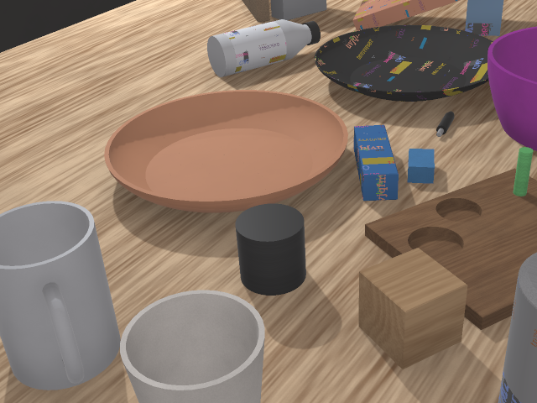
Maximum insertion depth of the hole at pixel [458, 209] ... 0.3 inches
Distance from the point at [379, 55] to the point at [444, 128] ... 9.1 inches
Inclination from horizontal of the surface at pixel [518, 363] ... 90°
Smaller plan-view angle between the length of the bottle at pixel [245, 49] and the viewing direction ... 62°
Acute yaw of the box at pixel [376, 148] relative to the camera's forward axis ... 3°
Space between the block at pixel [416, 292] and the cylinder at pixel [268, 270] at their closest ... 2.4 inches
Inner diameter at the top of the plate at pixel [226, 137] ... 8.9 inches
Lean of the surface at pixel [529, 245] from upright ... 90°
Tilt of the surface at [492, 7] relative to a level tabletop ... 90°
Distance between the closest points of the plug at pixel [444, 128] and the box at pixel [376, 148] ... 2.3 inches
